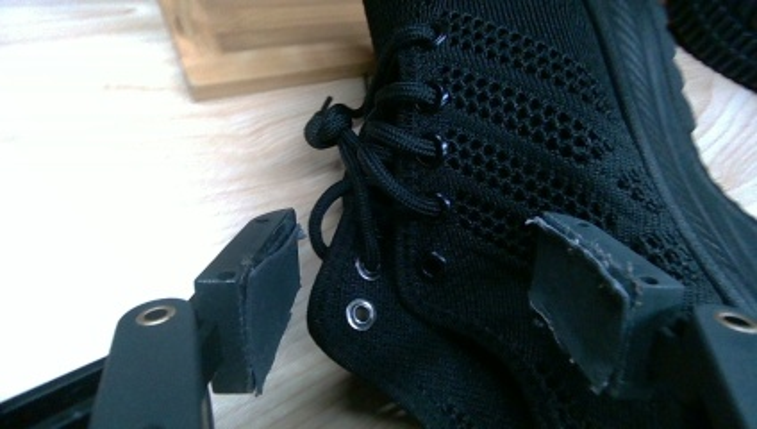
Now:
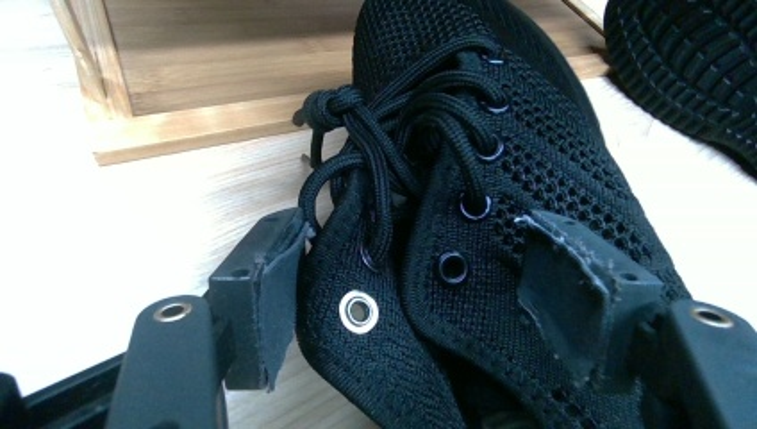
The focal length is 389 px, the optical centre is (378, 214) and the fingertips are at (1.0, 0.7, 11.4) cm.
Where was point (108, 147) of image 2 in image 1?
[201, 81]
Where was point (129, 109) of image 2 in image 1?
[218, 46]
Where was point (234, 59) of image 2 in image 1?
[307, 4]
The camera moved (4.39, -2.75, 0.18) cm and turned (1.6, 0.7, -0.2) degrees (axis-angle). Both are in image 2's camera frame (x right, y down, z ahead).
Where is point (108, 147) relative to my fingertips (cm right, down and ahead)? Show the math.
In image 1: (201, 81)
Lens distortion: small
Corrected for the turn = (201, 81) rotated by (-1.6, -0.7, 0.2) degrees = (197, 92)
Shift in x = 197 - 108 = 89 px
Pixels from centre = 197 - 378 = -181 px
Depth = (focal length · move right - pixels from centre · move ahead) / shift = (389 · 4.39 - (-181) · 0.18) / 89 = (1707.71 - (-32.58)) / 89 = 1740.29 / 89 = 19.6 cm
Right of the camera ≈ -13.8 cm
Down from the camera ≈ -3.4 cm
From the fingertips = (right, down, depth) - fingertips = (-13.8, -3.4, 19.6) - (1.0, 0.7, 11.4) = (-14.8, -4.1, 8.2) cm
Would closing now pinch that exact spot? no
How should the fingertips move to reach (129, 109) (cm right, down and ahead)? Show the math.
In image 1: (218, 46)
Lens distortion: small
Corrected for the turn = (218, 46) rotated by (-1.6, -0.7, 0.2) degrees = (215, 57)
Shift in x = 215 - 129 = 86 px
Pixels from centre = 215 - 378 = -163 px
Depth = (focal length · move right - pixels from centre · move ahead) / shift = (389 · 4.39 - (-163) · 0.18) / 86 = (1707.71 - (-29.34)) / 86 = 1737.05 / 86 = 20.2 cm
Right of the camera ≈ -13.1 cm
Down from the camera ≈ -5.5 cm
From the fingertips = (right, down, depth) - fingertips = (-13.1, -5.5, 20.2) - (1.0, 0.7, 11.4) = (-14.1, -6.2, 8.8) cm
Would closing now pinch that exact spot? no
